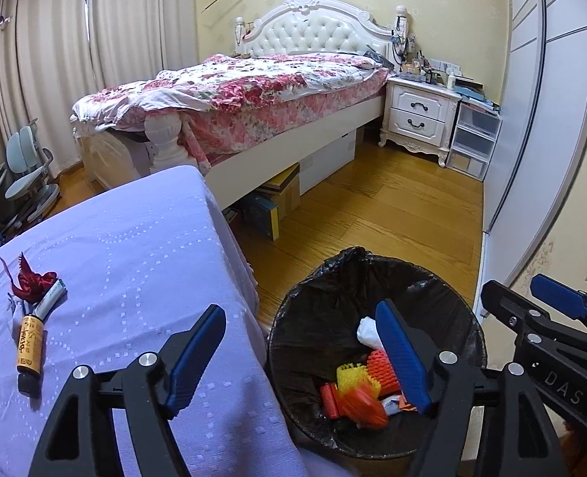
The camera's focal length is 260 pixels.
Along the viewing direction, how far away is point (308, 441)? Answer in inches. No need to be exact. Digits only.
Answer:
8
Can you tell if point (163, 236) is closer to the camera than point (351, 26)? Return a boolean.
Answer:
true
What's the camera depth reading for point (273, 35)? Answer in inches. No need to be exact. Digits only.
Answer:
81
Does point (423, 93) fall at a range of less than 30 inches from the camera? Return a boolean.
Answer:
false
